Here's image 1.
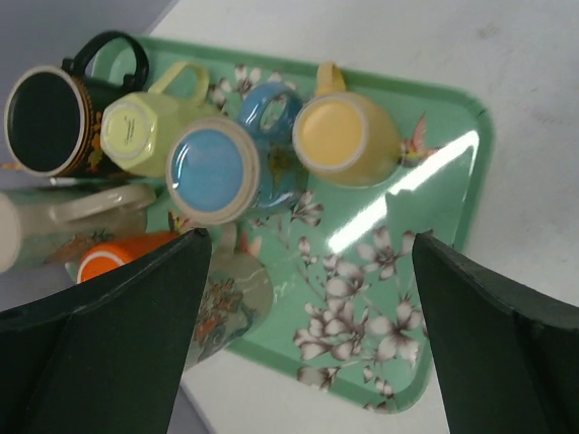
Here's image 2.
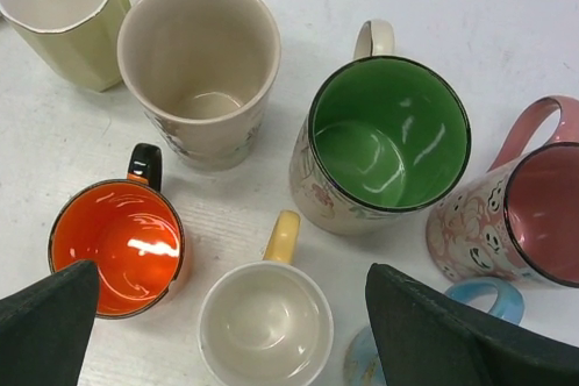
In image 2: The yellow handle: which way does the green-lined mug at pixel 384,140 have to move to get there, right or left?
left
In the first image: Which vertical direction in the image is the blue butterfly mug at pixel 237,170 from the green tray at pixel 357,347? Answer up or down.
up
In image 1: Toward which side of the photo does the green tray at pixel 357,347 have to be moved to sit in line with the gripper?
left
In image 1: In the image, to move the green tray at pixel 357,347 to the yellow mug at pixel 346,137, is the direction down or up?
up
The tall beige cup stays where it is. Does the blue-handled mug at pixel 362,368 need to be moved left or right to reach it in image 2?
left
